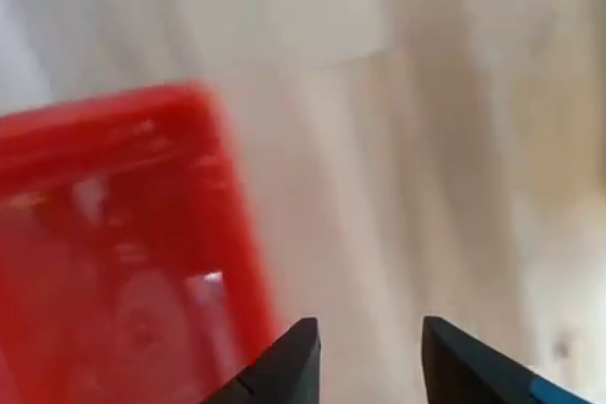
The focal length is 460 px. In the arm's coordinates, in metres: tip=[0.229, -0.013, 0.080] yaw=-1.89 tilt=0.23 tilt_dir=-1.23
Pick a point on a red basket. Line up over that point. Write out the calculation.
Red basket: at (52, 271)
Spot straight below the gripper: (313, 254)
Error right in the image ≈ -0.104 m
Error up in the image ≈ -0.002 m
Image right, in the arm's axes = (cos(yaw), sin(yaw)) = (cos(-1.89), sin(-1.89)) = (-0.314, -0.949)
Image up, in the arm's axes = (-sin(yaw), cos(yaw)) = (0.949, -0.314)
Move = error right × image right + error up × image up = -0.104 × (-0.314, -0.949) + (-0.002) × (0.949, -0.314) = (0.031, 0.099) m
New position = tip + move = (0.229, -0.013) + (0.031, 0.099) = (0.260, 0.086) m
Length of the move = √(0.031² + 0.099²) = 0.104 m
Lined up already (within 0.02 m)? 0.104 ≥ 0.02, so no
